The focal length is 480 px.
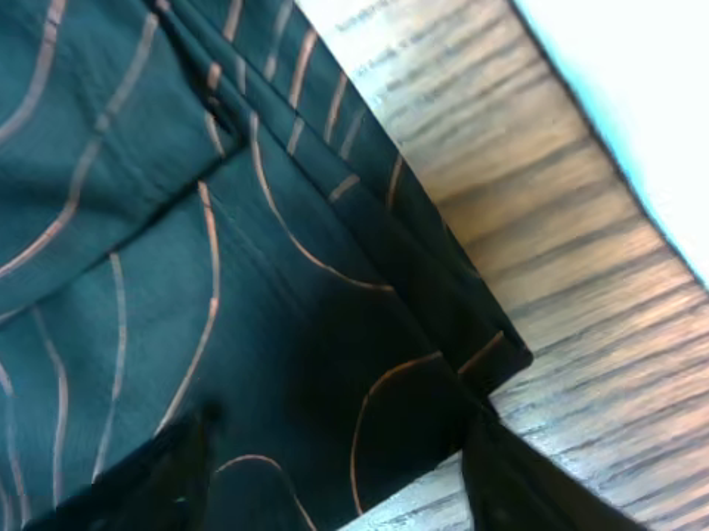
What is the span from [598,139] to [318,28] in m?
0.06

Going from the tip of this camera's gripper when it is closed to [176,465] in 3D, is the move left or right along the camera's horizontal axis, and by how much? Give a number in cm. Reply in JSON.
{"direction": "left", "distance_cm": 2.4}

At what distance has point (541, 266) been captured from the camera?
0.10 m

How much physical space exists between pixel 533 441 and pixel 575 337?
2.4 centimetres

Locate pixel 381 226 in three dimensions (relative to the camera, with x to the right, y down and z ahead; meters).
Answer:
(0.005, -0.008, 0.093)

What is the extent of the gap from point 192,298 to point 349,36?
0.06m

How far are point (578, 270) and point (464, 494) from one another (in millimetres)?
54

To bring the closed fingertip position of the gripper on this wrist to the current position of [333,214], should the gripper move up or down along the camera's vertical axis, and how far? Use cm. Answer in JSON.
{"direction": "up", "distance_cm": 4.4}

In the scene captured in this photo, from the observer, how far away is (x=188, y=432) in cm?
8.1

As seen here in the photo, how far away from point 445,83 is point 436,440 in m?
0.07

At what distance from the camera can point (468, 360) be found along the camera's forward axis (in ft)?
0.32

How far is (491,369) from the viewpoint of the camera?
0.10 m

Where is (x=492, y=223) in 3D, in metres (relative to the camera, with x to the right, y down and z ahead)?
(0.027, -0.008, 0.096)

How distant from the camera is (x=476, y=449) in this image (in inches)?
3.46

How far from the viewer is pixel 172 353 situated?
0.329 feet

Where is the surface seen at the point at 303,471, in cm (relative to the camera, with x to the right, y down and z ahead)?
(-1.1, 4.4, 10.2)

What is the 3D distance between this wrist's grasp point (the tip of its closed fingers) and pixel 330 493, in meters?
0.02

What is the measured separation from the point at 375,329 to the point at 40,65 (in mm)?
79

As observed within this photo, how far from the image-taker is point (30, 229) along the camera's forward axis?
0.301ft

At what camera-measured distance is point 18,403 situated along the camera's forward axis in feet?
0.34

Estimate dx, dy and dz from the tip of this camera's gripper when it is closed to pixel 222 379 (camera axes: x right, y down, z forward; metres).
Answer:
(-0.024, -0.010, 0.005)

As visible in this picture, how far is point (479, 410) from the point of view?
0.10m
